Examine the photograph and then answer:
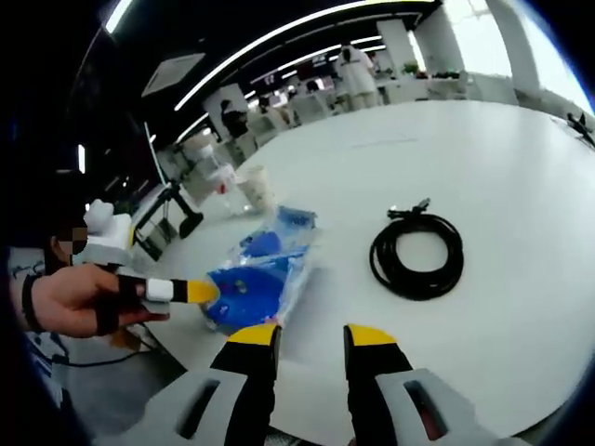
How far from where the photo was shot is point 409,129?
1.505ft

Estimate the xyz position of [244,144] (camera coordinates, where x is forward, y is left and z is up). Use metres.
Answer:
(3.085, 1.096, 1.539)

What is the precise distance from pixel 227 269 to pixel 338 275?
12.9cm

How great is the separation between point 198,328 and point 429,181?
0.42 metres

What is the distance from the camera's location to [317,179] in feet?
1.37

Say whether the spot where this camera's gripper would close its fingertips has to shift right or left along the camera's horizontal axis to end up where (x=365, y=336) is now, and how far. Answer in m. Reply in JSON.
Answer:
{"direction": "right", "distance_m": 0.018}

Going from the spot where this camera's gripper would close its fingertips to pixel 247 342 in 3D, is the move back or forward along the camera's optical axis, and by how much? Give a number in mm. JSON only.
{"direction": "back", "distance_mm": 54}

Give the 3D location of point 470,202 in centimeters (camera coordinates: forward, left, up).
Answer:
(20.3, -23.1, 4.2)

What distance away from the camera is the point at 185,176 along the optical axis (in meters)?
4.14

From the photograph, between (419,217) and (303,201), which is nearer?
(419,217)

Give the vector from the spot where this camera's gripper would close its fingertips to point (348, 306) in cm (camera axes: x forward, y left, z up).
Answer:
(5.7, -3.0, -1.9)

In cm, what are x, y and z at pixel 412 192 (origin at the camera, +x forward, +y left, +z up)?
(26.8, -16.2, 6.1)

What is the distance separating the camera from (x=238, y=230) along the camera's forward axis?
387 mm

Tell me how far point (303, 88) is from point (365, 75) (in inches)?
41.42

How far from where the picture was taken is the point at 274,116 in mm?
2422

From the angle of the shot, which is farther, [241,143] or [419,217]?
[241,143]

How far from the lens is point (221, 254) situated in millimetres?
348

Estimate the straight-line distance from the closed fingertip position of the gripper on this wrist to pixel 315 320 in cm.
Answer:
6.8

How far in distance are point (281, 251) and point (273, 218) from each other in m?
0.09

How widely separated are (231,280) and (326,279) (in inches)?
4.41

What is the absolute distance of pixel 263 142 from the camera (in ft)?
8.86

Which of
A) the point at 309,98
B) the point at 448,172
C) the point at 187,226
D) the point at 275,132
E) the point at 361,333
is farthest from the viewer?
the point at 275,132

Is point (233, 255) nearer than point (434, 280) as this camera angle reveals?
No

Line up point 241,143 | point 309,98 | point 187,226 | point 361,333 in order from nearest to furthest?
point 361,333, point 187,226, point 309,98, point 241,143

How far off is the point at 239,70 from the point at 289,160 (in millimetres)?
4907

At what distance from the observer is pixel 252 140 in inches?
118.52

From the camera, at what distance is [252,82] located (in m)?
2.70
